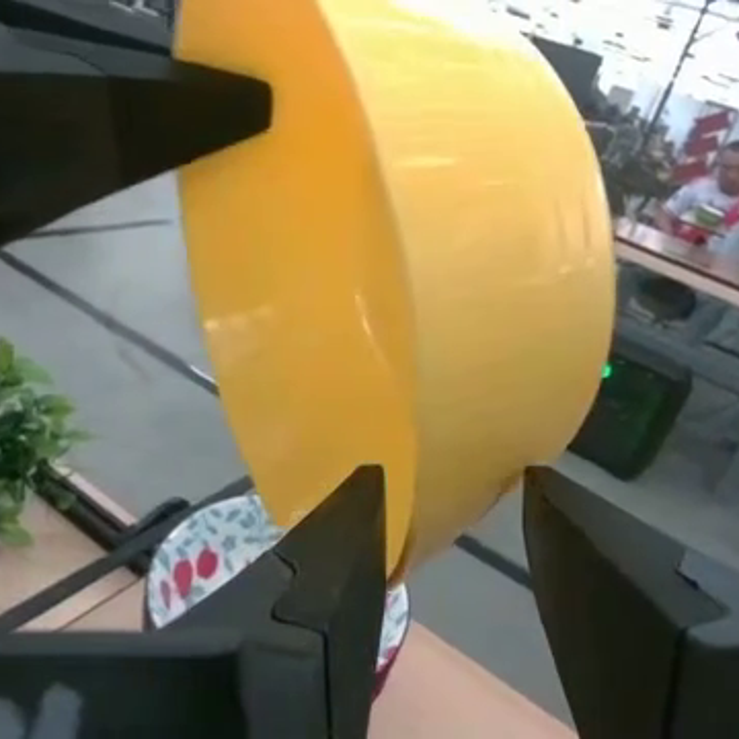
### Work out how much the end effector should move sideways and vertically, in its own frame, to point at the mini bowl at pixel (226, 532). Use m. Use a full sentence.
The alignment correction needed for the mini bowl at pixel (226, 532) in the end effector's frame is 0.095 m to the left and 0.139 m down.

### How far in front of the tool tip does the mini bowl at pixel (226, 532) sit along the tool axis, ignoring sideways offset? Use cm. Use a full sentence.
Along where the gripper points, the separation between its tips and the mini bowl at pixel (226, 532) is 19.4 cm.

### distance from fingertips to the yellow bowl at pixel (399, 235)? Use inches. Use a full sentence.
From the fingertips, the distance to the yellow bowl at pixel (399, 235) comes to 1.8 in.

